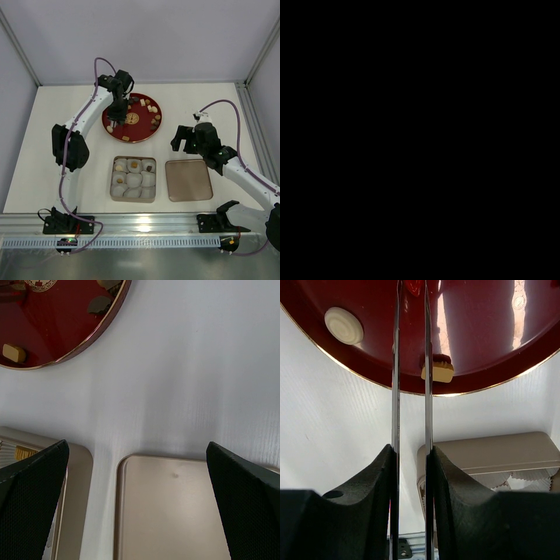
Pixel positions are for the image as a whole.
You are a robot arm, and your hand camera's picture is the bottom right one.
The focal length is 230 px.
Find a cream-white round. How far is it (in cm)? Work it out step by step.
Pixel: (343, 325)
Edges: (333, 336), (354, 316)
Apparent span = √((354 - 333)² + (336 - 316)²) = 29 px
Physical span ≈ 2.7 cm
Distance from the camera = focal length · physical span / apparent span = 230 · 2.7 / 29 = 21.4 cm
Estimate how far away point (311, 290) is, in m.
0.203
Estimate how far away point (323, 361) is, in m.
0.246
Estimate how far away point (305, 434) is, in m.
0.307
